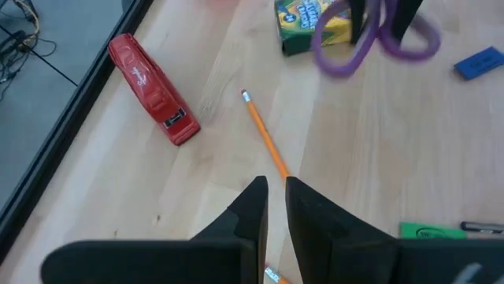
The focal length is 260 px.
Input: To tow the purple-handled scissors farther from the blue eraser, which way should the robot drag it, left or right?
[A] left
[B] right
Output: [A] left
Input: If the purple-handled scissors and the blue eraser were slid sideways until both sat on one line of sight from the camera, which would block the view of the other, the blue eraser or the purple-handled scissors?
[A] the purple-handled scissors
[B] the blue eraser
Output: [A] the purple-handled scissors
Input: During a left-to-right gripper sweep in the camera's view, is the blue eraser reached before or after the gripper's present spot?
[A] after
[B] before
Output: [A] after
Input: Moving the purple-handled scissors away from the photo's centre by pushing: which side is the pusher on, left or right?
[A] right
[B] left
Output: [B] left
